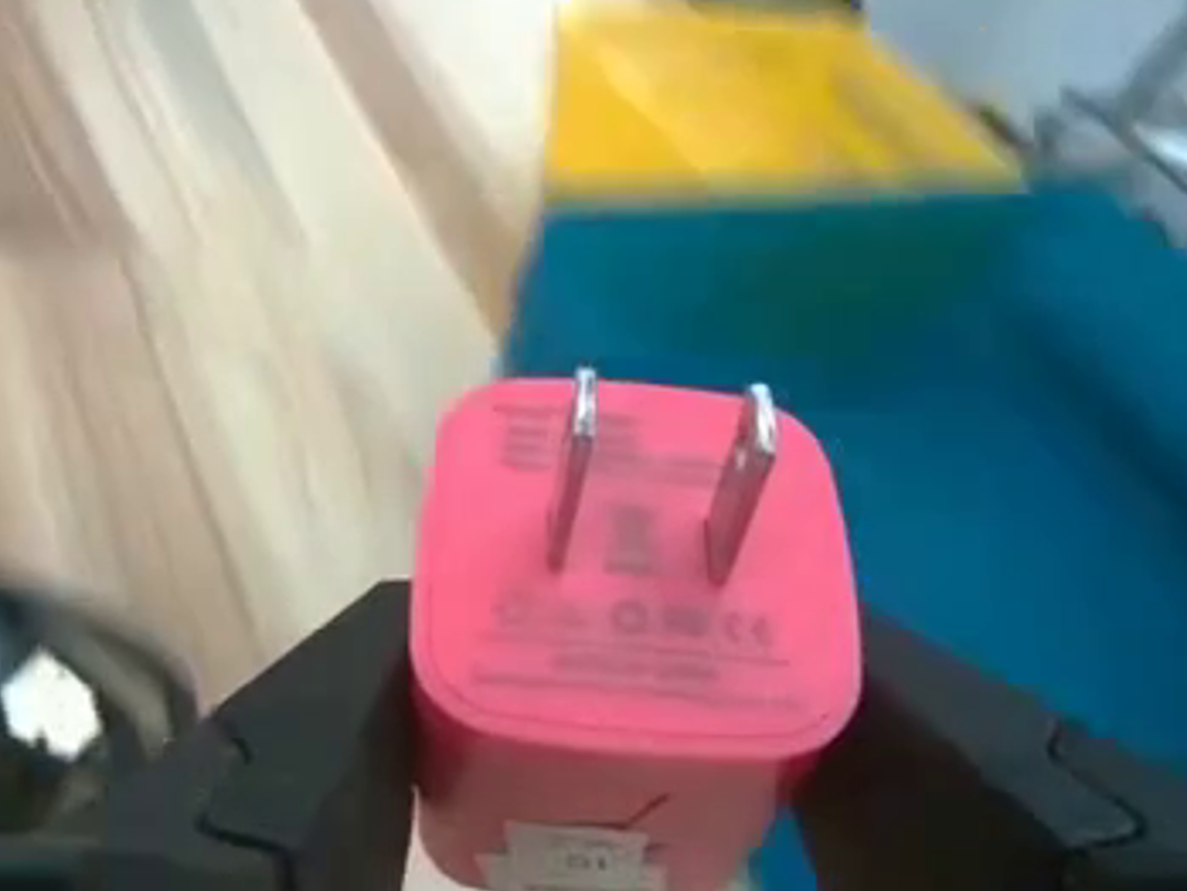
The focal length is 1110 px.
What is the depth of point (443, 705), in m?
0.079
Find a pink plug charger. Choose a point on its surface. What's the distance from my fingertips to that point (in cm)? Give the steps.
Where the fingertips would meet: at (601, 624), depth ≈ 10.9 cm
Pink plug charger: at (634, 664), depth ≈ 8.1 cm
Ahead = object depth - fingertip depth = 8.1 - 10.9 = -2.8 cm
Right of the fingertips ≈ 0.0 cm
Down from the fingertips ≈ -0.2 cm
Straight-line distance = √(ahead² + right² + down²) = √((-2.8)² + 0.0² + (-0.2)²) = 2.8 cm
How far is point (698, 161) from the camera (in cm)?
32.2
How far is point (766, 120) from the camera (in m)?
0.456
